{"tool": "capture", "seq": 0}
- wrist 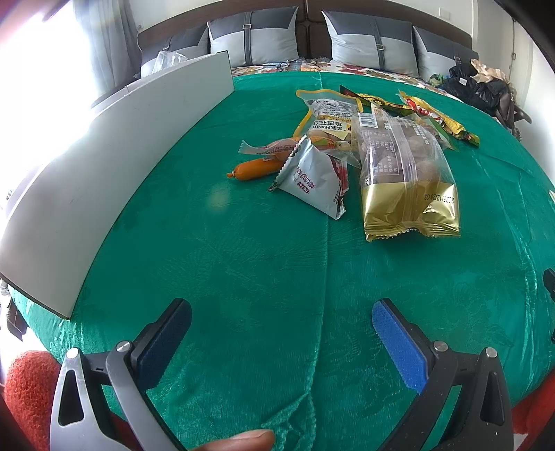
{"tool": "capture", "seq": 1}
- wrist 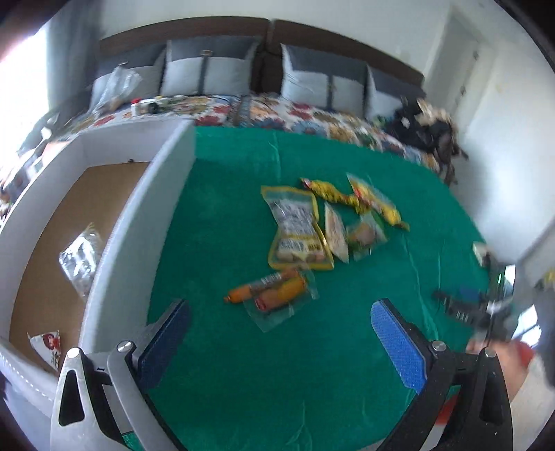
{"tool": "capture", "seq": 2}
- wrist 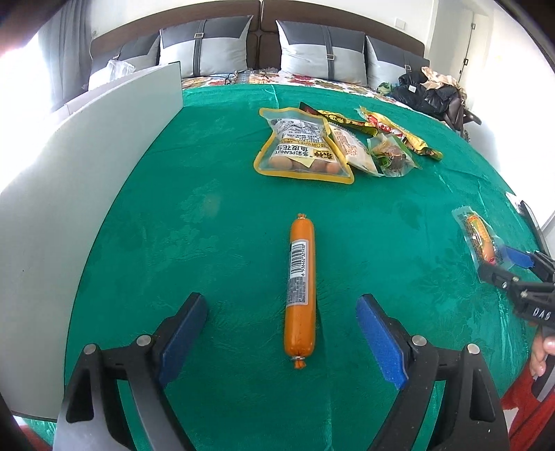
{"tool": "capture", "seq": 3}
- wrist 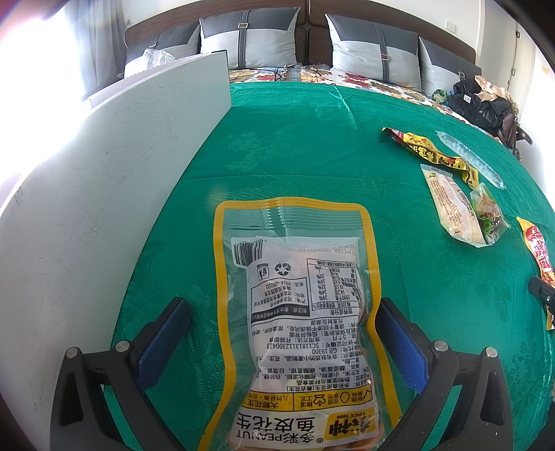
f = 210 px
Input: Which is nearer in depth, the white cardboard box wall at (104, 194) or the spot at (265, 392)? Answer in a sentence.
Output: It looks like the spot at (265, 392) is nearer.
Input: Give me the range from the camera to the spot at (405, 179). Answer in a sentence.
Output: The depth is 7.1 inches.
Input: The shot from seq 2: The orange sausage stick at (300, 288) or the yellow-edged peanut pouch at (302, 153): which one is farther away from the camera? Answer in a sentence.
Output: It would be the yellow-edged peanut pouch.
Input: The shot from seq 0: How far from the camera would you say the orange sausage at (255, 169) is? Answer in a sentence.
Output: That's 6.8 inches.
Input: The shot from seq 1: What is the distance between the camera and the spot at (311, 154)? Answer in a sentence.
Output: That's 20.1 inches.
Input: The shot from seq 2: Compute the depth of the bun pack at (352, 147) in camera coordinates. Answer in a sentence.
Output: I'd estimate 8.2 inches.
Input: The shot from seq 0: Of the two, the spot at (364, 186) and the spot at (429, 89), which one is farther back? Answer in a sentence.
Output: That would be the spot at (429, 89).
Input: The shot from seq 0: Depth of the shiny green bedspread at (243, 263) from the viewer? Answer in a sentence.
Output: I'd say 5.3 inches.
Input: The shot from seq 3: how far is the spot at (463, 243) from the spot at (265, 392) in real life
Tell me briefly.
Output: About 7.4 inches apart.
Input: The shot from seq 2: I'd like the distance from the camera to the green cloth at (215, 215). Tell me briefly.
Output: Somewhere near 6.4 inches.
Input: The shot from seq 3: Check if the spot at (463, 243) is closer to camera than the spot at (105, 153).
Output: No.
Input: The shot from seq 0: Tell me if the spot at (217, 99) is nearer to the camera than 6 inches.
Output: No.
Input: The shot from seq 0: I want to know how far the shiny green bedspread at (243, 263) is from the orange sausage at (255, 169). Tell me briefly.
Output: Somewhere around 3.3 inches.
